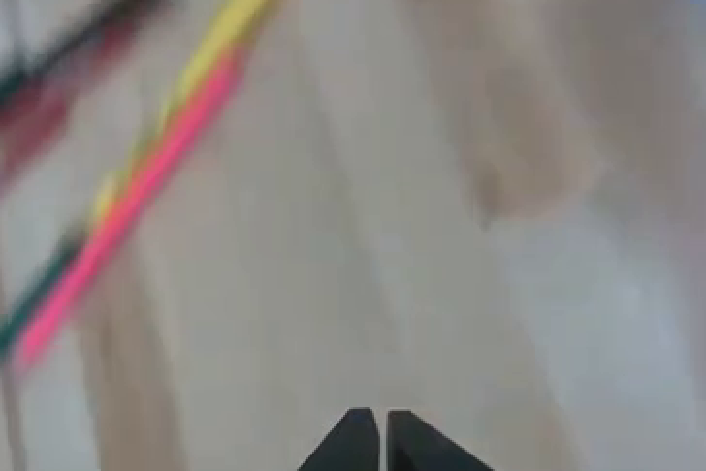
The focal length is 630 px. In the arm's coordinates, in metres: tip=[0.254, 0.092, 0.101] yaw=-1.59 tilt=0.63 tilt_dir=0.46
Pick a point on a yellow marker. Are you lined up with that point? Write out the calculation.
Yellow marker: pixel (237, 18)
Where the gripper would land if it went straight down: (455, 441)
Offset right in the image ~ -0.084 m
Offset up in the image ~ 0.178 m
Image right, in the arm's axes = (cos(yaw), sin(yaw)) = (cos(-1.59), sin(-1.59)) = (-0.019, -1.000)
Image up, in the arm's axes = (-sin(yaw), cos(yaw)) = (1.000, -0.019)
Move = offset right * image right + offset up * image up = -0.084 * (-0.019, -1.000) + 0.178 * (1.000, -0.019) = (0.180, 0.081) m
New position = tip + move = (0.254, 0.092) + (0.180, 0.081) = (0.434, 0.173) m
Distance to move = sqrt(0.180**2 + 0.081**2) = 0.197 m
Lined up (within 0.02 m)? 0.197 >= 0.02, so no
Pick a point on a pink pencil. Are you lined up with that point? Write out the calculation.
Pink pencil: pixel (198, 115)
Where the gripper would land if it went straight down: (455, 441)
Offset right in the image ~ -0.104 m
Offset up in the image ~ 0.139 m
Image right, in the arm's axes = (cos(yaw), sin(yaw)) = (cos(-1.59), sin(-1.59)) = (-0.019, -1.000)
Image up, in the arm's axes = (-sin(yaw), cos(yaw)) = (1.000, -0.019)
Move = offset right * image right + offset up * image up = -0.104 * (-0.019, -1.000) + 0.139 * (1.000, -0.019) = (0.141, 0.101) m
New position = tip + move = (0.254, 0.092) + (0.141, 0.101) = (0.395, 0.193) m
Distance to move = sqrt(0.141**2 + 0.101**2) = 0.173 m
Lined up (within 0.02 m)? 0.173 >= 0.02, so no
